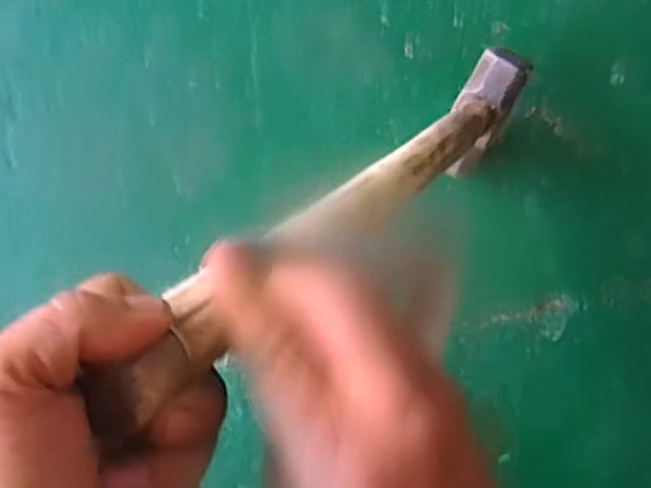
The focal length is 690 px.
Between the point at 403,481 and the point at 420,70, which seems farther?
the point at 420,70

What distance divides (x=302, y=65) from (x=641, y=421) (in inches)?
15.64

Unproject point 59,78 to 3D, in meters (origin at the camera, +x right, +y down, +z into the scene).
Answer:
(-0.226, -0.142, 0.579)

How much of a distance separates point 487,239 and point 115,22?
0.364 meters

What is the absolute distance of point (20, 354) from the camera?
19.8 centimetres

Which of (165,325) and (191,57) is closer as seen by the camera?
(165,325)

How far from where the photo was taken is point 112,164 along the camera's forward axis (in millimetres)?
580

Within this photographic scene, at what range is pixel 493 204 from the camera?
0.562m

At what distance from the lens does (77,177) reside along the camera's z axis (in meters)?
0.582

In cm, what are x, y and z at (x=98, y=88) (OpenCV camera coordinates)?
(-19.2, -13.3, 57.8)

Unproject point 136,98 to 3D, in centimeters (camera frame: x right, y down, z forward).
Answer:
(-16.0, -12.4, 57.6)

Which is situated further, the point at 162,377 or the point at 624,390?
the point at 624,390

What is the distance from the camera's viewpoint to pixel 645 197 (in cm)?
55.1

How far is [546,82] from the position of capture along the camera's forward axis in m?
0.557

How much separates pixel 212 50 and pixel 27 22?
0.159m

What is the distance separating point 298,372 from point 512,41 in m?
0.428

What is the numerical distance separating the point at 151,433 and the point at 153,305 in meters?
0.041

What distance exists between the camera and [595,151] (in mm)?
556

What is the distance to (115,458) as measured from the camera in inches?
9.23

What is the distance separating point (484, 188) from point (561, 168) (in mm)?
67

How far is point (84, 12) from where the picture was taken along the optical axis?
0.577 meters
